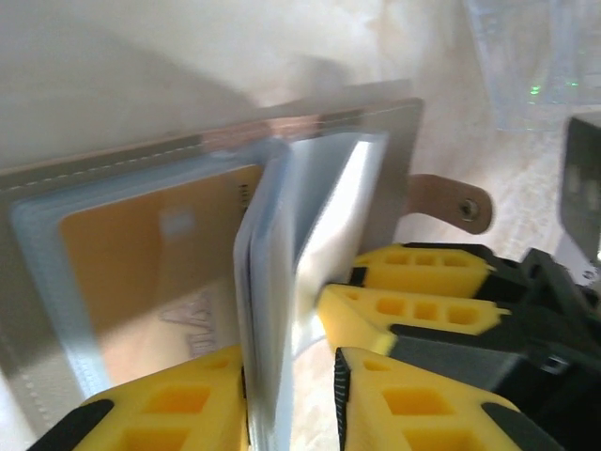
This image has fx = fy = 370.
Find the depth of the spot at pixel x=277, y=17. About 10.5 cm.
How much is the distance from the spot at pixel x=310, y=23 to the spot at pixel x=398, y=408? About 10.8 cm.
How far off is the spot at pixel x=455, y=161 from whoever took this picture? About 21.4 cm.
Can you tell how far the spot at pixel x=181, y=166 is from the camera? About 9.5 cm.
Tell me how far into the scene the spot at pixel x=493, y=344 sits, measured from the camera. About 10.7 cm.
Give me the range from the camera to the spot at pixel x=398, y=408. About 7.1 cm.
